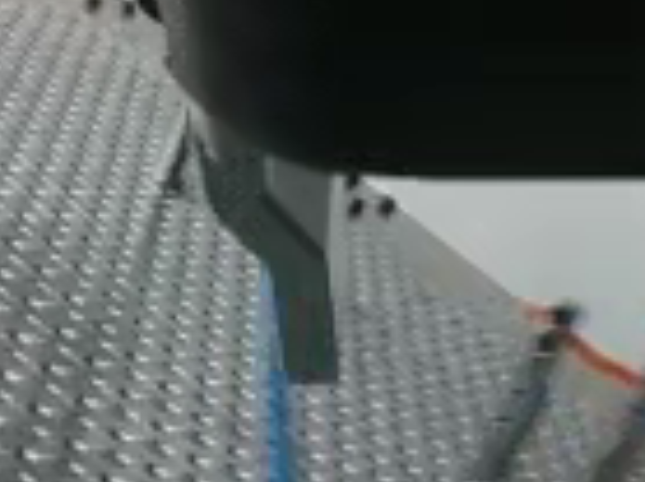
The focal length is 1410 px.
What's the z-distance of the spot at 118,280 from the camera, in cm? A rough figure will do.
Roughly 60cm.
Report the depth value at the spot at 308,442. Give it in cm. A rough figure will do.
It's roughly 54cm from the lens.
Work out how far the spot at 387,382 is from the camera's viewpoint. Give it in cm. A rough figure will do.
About 62cm.
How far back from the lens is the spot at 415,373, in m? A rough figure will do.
Depth: 0.64m.
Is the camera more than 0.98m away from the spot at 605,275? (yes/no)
yes
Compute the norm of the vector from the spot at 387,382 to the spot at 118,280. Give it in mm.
123mm or so.
